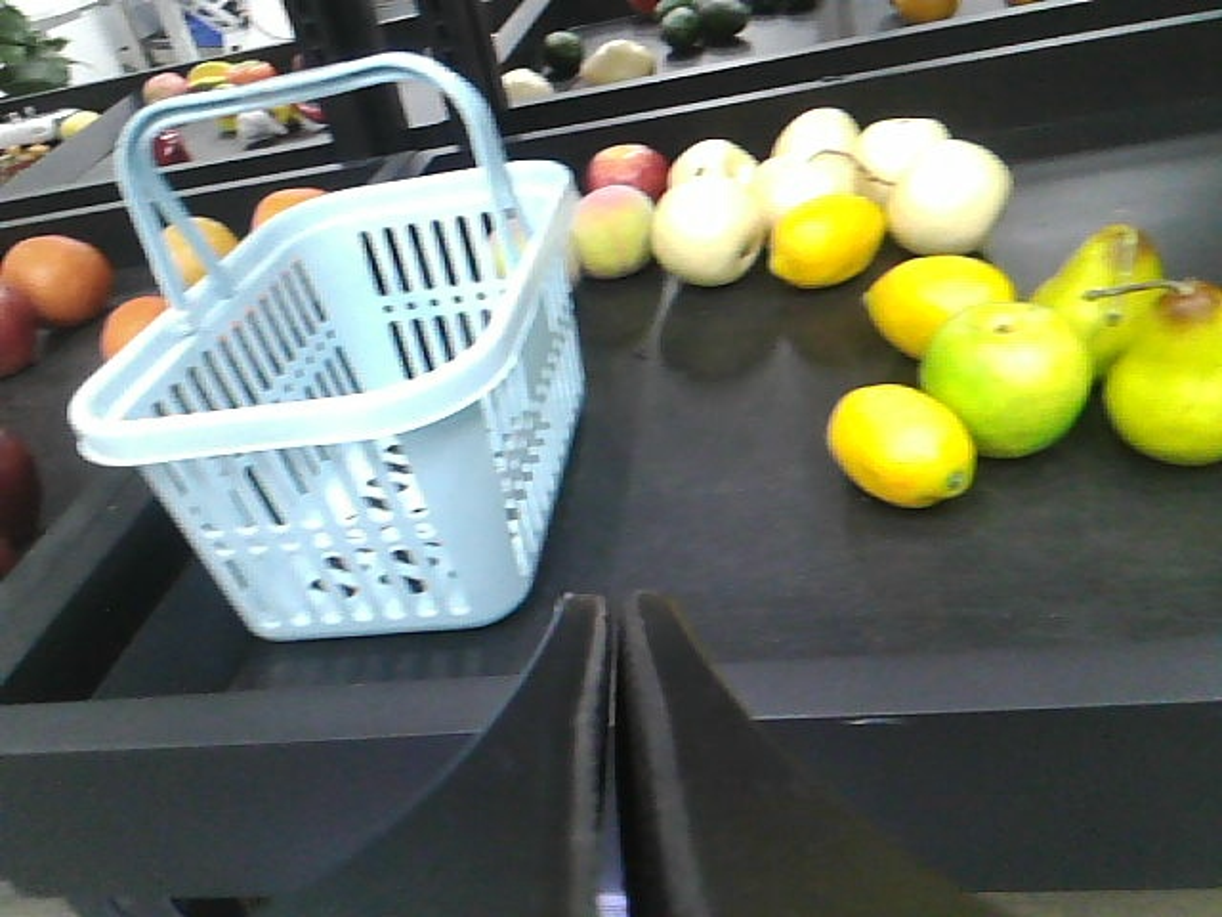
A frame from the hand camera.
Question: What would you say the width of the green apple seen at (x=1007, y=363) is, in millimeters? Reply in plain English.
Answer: A grasp on the green apple seen at (x=1007, y=363) requires a jaw opening of about 80 mm.

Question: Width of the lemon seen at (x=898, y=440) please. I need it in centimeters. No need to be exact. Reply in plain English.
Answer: To fit around the lemon seen at (x=898, y=440), the fingers should spread 6 cm.

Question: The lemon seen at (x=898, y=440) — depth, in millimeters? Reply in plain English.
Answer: In camera coordinates, the lemon seen at (x=898, y=440) has a depth of 458 mm.

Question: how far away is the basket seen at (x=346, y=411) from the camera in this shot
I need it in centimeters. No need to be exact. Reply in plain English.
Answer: The camera is separated from the basket seen at (x=346, y=411) by 36 cm.

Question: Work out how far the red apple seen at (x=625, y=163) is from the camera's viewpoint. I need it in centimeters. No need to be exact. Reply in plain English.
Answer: Along the camera's viewing axis, the red apple seen at (x=625, y=163) is 83 cm out.

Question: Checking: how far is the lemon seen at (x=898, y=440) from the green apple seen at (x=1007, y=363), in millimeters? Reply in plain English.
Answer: The direct distance between the lemon seen at (x=898, y=440) and the green apple seen at (x=1007, y=363) works out to 65 mm.

